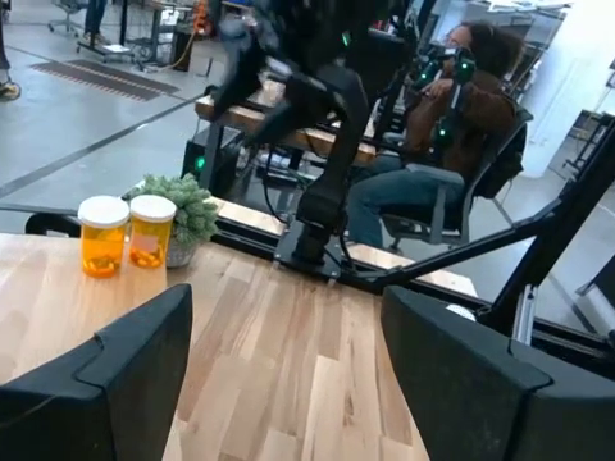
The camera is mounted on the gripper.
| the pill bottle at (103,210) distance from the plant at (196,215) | 0.252 meters |
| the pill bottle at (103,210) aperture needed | 0.040 meters |
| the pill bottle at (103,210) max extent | 0.079 meters |
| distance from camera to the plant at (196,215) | 0.643 meters |
